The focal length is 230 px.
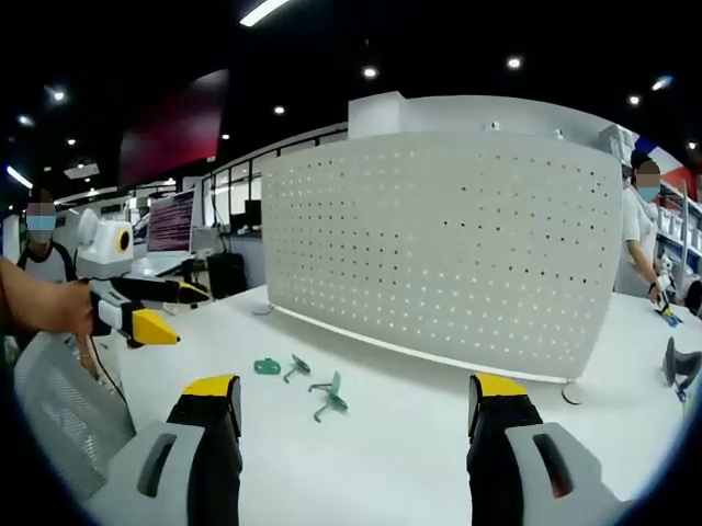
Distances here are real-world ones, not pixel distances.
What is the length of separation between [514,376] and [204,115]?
101.3cm

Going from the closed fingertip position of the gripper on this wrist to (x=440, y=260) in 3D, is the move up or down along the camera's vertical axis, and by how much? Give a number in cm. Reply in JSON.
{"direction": "up", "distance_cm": 7.2}

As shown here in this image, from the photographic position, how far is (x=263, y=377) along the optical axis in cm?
31.8

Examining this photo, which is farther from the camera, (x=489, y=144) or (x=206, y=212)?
(x=206, y=212)

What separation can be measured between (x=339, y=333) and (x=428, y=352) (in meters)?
0.184

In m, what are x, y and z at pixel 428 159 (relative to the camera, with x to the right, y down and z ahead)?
(0.108, -0.164, 0.301)

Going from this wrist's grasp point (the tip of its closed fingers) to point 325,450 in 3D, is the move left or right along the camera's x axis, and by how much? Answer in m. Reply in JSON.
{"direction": "left", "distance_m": 0.044}

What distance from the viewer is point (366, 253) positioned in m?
0.393

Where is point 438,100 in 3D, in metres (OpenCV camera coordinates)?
(1.046, -2.149, 2.186)

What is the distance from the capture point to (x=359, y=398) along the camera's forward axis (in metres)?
0.288

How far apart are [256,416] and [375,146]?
43.6 centimetres

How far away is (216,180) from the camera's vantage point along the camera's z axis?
4.925m

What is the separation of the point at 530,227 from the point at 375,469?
35.0 cm

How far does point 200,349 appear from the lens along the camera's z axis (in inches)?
14.41

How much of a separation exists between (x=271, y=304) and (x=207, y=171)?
6070mm

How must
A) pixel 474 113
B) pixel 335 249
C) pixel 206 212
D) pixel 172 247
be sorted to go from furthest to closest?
pixel 206 212
pixel 474 113
pixel 172 247
pixel 335 249

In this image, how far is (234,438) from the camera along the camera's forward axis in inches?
2.57

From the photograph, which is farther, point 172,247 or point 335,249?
point 172,247

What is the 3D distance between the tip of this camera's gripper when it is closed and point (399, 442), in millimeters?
169

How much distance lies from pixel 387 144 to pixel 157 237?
3.048ft

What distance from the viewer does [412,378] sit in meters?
0.324

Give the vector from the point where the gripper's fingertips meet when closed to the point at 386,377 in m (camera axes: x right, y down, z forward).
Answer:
(0.038, 0.109, 0.203)

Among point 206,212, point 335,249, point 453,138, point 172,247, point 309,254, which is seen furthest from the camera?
point 206,212

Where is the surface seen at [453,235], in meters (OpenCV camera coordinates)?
(0.142, -0.052, 0.310)

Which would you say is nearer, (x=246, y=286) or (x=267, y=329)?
(x=267, y=329)

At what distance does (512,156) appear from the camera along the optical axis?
0.233 metres

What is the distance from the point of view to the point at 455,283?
0.323 m
